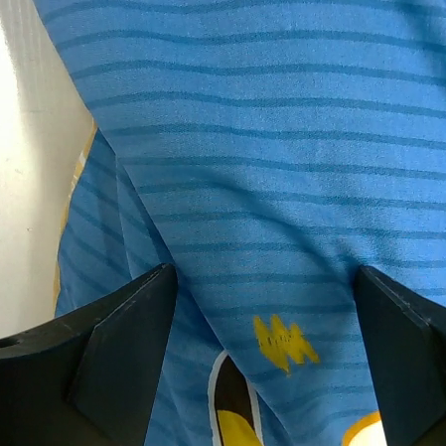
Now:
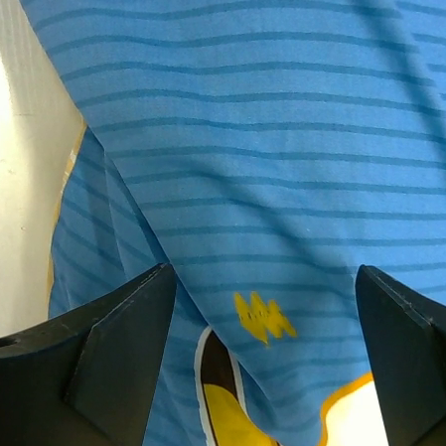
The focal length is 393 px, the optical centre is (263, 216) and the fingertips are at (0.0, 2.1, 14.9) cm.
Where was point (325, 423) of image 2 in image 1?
out of view
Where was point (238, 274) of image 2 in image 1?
[258, 295]
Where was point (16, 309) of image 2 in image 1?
[22, 314]
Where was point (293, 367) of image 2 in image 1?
[315, 395]
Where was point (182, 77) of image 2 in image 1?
[202, 78]
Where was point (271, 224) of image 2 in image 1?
[295, 242]
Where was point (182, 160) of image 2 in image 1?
[200, 170]
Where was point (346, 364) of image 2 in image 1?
[371, 392]
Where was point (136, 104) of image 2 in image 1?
[151, 108]
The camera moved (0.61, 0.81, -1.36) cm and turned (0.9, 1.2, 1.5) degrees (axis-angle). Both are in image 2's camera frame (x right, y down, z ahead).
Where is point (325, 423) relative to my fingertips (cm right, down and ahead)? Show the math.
In image 1: out of view, so can't triangulate
Depth by eye ≈ 17.1 cm
Right of the camera = (x − centre x) × depth / focal length = (325 − 263) × 17.1 / 393 = 2.7 cm
Down from the camera = (y − centre y) × depth / focal length = (423 − 216) × 17.1 / 393 = 9.0 cm
Offset = (right, down, depth) − fingertips = (2.7, 9.0, 17.1) − (0.0, 2.1, 14.9) = (2.7, 6.9, 2.2) cm
Is that point where the fingertips would close? no
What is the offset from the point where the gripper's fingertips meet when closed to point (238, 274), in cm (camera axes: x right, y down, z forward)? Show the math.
In image 1: (258, 295)
Lens distortion: small
Without the rotation = (258, 295) rotated by (-0.9, -1.2, -1.5) degrees = (252, 302)
Parallax in y = 302 − 274 = 28 px
Pixels from centre = 302 − 216 = 86 px
Depth = (focal length × move down − pixels from centre × move ahead) / parallax = (393 × 0.81 − 86 × (-1.36)) / 28 = (318.33 − (-116.96)) / 28 = 435.29 / 28 = 15.5 cm
Right of the camera = (x − centre x) × depth / focal length = (238 − 263) × 15.5 / 393 = -1.0 cm
Down from the camera = (y − centre y) × depth / focal length = (274 − 216) × 15.5 / 393 = 2.3 cm
Offset = (right, down, depth) − fingertips = (-1.0, 2.3, 15.5) − (0.0, 2.1, 14.9) = (-1.0, 0.2, 0.6) cm
Is that point where the fingertips would close? yes
